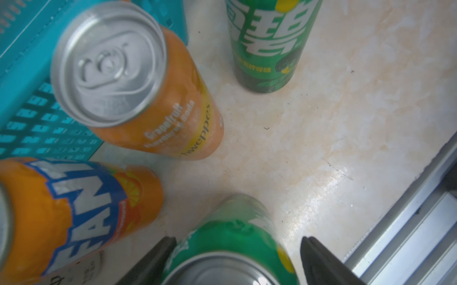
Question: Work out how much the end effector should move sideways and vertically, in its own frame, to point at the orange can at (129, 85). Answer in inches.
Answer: 1.6 inches left, 3.2 inches up.

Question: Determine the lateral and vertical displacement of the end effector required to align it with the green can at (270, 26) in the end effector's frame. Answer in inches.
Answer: 0.8 inches right, 4.2 inches up.

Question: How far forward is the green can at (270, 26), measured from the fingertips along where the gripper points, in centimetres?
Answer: ~4.8 centimetres.

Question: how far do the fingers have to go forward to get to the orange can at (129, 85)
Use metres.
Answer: ~0.005 metres.

